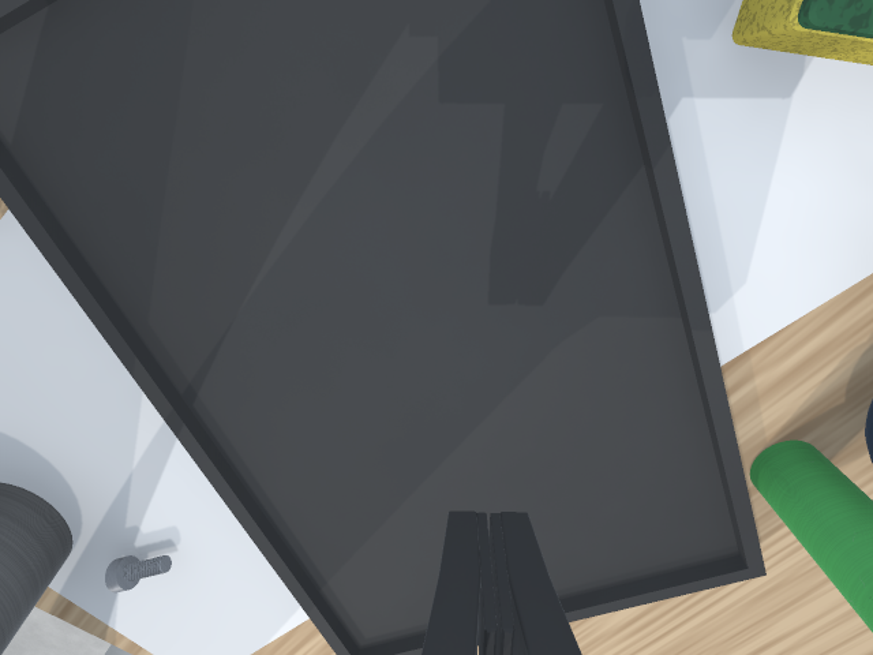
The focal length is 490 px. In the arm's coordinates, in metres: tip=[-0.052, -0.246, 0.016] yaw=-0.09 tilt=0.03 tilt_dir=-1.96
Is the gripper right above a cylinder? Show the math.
Cylinder: at (821, 516)
Spot straight below the gripper: (475, 386)
Error right in the picture ≈ 0.122 m
Error up in the picture ≈ -0.031 m
Picture right, in the arm's axes = (cos(yaw), sin(yaw)) = (cos(-0.09), sin(-0.09)) = (0.996, -0.090)
Picture up, in the arm's axes = (-sin(yaw), cos(yaw)) = (0.090, 0.996)
Move = error right · picture right + error up · picture up = 0.122 · (0.996, -0.090) + (-0.031) · (0.090, 0.996) = (0.119, -0.042) m
New position = tip + move = (-0.052, -0.246) + (0.119, -0.042) = (0.067, -0.288) m
Distance to move = √(0.119² + (-0.042)²) = 0.126 m
Lined up (within 0.02 m)? 0.126 ≥ 0.02, so no
